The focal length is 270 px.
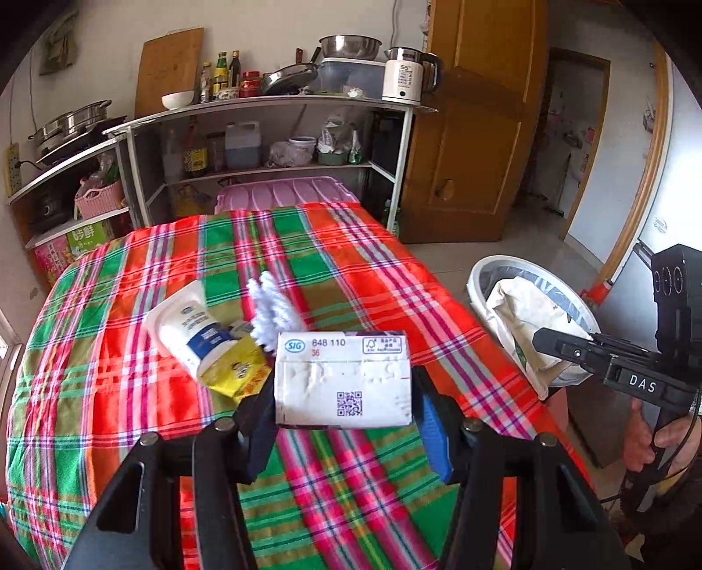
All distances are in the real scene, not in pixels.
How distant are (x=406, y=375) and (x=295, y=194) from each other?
1001mm

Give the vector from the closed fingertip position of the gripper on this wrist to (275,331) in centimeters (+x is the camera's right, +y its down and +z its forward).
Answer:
(-4.9, -1.4, 5.2)

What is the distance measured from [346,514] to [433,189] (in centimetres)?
134.2

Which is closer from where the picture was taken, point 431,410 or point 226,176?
point 431,410

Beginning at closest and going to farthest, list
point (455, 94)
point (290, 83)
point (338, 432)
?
point (338, 432) → point (290, 83) → point (455, 94)

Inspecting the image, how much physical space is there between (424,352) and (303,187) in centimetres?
97.3

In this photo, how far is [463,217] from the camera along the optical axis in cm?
136.1

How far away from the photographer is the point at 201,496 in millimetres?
43

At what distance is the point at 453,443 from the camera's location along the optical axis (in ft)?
0.221

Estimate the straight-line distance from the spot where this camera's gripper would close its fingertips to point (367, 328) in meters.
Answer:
0.127

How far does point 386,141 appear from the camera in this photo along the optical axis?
3.583 ft

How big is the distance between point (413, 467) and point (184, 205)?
133.2cm

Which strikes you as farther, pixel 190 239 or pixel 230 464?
pixel 190 239

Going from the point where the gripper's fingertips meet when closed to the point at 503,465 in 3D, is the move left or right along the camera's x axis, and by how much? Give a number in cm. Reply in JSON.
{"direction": "right", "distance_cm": 4.2}

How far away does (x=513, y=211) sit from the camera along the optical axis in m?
2.170

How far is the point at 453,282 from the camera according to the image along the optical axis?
1.193 m

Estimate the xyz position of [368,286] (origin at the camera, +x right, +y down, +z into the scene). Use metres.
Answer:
(0.024, -0.016, 0.301)

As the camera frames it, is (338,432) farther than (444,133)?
No

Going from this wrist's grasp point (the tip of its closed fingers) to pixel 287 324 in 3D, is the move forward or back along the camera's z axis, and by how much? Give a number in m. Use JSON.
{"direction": "forward", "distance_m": 0.056}

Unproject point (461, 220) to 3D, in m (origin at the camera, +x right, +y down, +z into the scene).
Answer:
(0.645, -0.455, 1.376)

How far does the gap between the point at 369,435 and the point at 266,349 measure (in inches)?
3.87

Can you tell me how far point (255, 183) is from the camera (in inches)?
41.88

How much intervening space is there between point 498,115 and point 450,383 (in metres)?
1.420

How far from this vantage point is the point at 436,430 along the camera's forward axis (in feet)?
0.248

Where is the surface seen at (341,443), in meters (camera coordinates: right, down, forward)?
(-0.004, 0.101, 0.174)

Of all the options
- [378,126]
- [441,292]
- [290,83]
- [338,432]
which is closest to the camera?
[338,432]

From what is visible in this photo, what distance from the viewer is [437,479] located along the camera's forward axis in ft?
0.508
